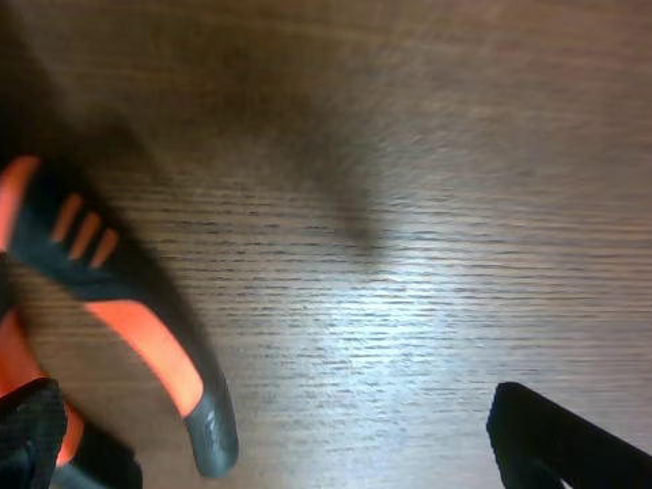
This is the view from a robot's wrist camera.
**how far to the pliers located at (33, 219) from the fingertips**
61 mm

